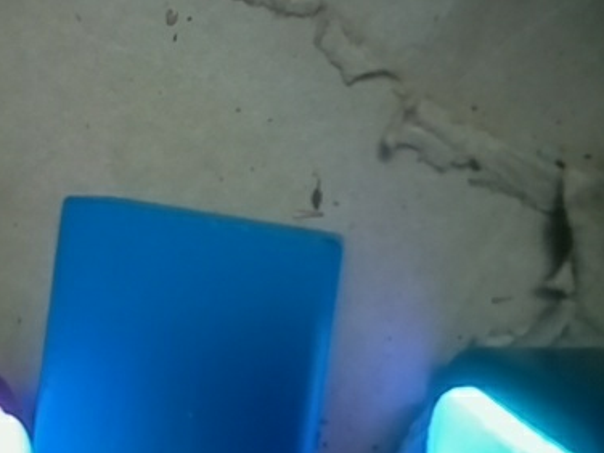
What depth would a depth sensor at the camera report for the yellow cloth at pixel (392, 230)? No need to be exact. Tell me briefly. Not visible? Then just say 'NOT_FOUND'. NOT_FOUND
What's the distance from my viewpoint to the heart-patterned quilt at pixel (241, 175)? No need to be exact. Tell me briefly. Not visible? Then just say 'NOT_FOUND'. NOT_FOUND
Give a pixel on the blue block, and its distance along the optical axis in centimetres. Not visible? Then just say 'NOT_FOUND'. (183, 397), 6 centimetres
